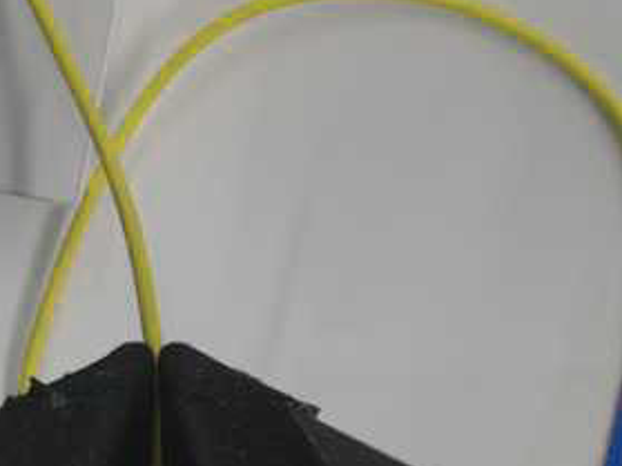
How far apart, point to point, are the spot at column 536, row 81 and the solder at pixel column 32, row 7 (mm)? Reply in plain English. Measured in 3D, the distance from the spot at column 536, row 81 to the solder at pixel column 32, row 7 is 81 mm.
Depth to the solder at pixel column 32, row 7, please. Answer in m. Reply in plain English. The solder at pixel column 32, row 7 is at a depth of 0.170 m.
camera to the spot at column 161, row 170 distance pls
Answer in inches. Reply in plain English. The estimated depth of the spot at column 161, row 170 from the camera is 8.3 in.
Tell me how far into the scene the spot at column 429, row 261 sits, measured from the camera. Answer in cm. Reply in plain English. The estimated depth of the spot at column 429, row 261 from the camera is 22.1 cm.
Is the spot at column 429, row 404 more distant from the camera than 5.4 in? Yes.
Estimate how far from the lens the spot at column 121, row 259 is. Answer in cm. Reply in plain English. The spot at column 121, row 259 is at a depth of 21.3 cm.
